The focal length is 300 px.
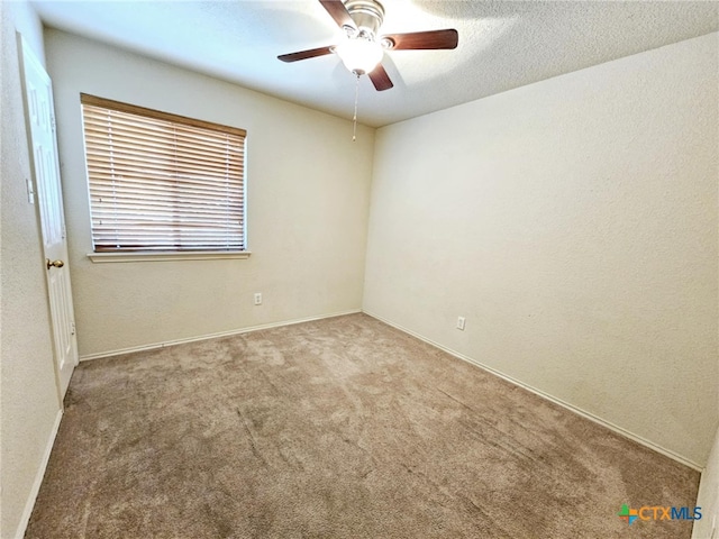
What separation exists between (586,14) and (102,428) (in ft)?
11.2

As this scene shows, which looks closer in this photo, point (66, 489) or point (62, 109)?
point (66, 489)

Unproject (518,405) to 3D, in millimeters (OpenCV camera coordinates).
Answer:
(1166, 1002, 2197)

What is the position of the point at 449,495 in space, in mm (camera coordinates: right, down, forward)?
(437, 1094, 1447)

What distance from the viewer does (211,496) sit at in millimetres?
1357

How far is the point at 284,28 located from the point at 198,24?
1.73ft

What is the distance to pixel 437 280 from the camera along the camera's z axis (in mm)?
3088

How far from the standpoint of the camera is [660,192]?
1.78 metres

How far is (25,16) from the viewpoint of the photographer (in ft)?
5.12

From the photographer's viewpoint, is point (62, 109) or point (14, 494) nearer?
point (14, 494)

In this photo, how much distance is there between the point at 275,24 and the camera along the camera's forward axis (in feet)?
5.76

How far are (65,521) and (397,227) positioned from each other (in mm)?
3199

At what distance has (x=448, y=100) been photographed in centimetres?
270

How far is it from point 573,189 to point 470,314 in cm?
130

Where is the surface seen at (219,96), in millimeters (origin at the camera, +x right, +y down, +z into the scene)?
(-1234, -1532, 2643)

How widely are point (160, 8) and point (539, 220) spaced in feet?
9.21

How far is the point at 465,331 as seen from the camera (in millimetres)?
2848

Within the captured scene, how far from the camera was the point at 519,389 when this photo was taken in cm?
242

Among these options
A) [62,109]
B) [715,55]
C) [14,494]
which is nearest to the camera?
[14,494]

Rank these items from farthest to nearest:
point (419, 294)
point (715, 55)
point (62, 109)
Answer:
point (419, 294) → point (62, 109) → point (715, 55)

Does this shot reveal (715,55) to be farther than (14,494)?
Yes

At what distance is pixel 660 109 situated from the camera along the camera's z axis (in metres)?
1.75

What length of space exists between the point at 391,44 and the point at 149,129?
202 cm
